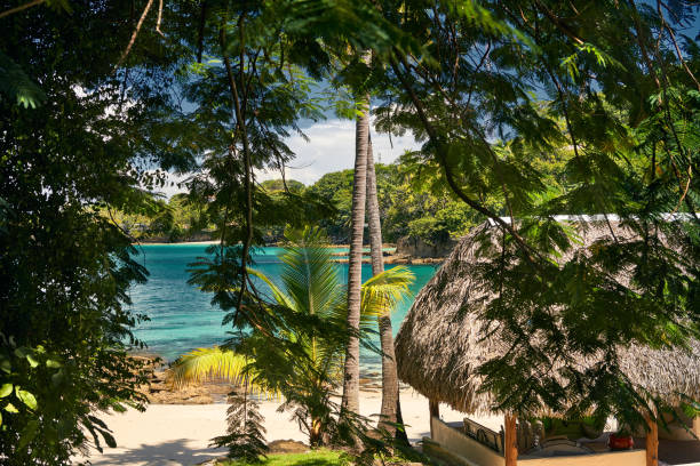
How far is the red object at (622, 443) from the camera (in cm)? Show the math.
Edges: (608, 442), (633, 442)
Physical span ≈ 31.6 cm
Span in the image = 633 − 608 = 25 px
Focal length ≈ 570 px
Distance = focal length × physical span ÷ span in the image = 570 × 31.6 ÷ 25 = 720.5 cm
